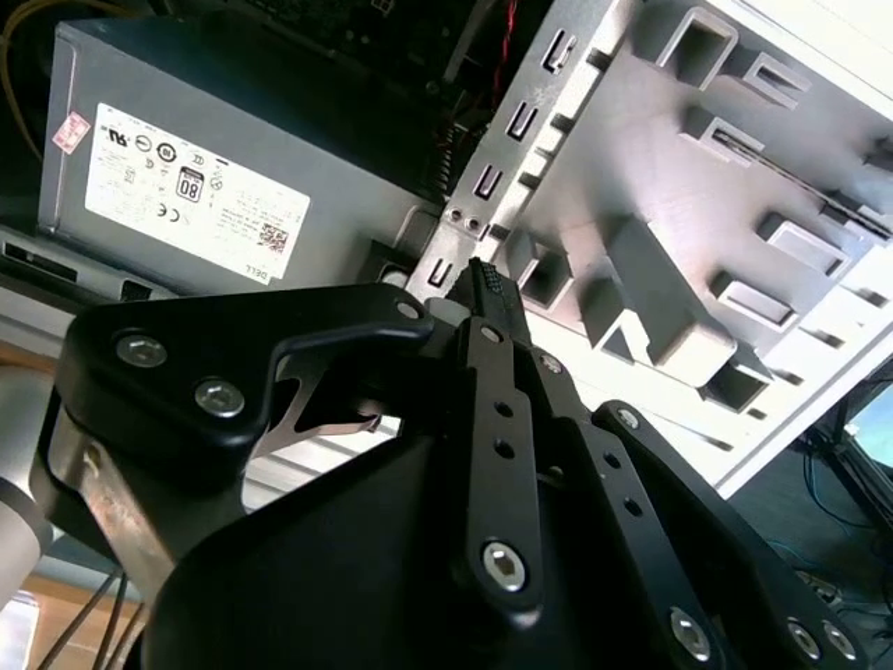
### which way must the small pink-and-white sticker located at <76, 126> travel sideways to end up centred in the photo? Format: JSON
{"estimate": "right"}

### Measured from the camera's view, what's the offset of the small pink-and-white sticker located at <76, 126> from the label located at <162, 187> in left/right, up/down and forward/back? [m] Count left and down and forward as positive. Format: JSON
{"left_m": 0.025, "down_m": -0.019, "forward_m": -0.011}

